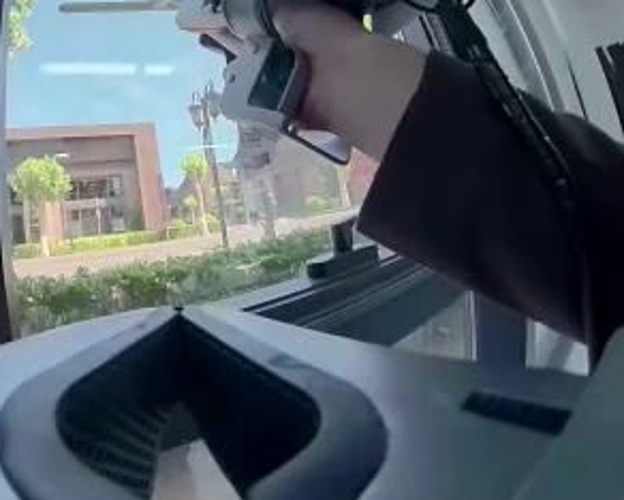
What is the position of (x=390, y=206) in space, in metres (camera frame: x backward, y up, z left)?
(-0.171, 0.021, -0.039)

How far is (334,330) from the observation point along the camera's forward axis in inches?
15.02

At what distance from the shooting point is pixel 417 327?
0.505 metres

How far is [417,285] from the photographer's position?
491 mm

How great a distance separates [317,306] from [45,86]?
1.331 feet

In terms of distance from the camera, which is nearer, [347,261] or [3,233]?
[3,233]

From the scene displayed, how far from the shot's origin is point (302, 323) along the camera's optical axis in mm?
352

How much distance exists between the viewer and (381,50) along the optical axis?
15.7 centimetres

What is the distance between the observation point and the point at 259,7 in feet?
0.464

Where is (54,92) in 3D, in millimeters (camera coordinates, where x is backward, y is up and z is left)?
(-253, 170, 284)

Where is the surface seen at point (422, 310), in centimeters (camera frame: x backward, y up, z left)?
(-50.6, -8.9, -15.8)

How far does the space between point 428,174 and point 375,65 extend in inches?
2.41

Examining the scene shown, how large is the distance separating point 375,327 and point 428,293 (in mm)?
126

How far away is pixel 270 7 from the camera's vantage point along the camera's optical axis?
146 mm

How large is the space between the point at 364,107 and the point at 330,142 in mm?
33

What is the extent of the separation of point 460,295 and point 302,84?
1.734 ft

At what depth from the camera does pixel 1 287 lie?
178mm

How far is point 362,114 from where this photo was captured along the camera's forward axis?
0.548ft

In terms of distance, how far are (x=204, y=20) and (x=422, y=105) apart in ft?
0.557
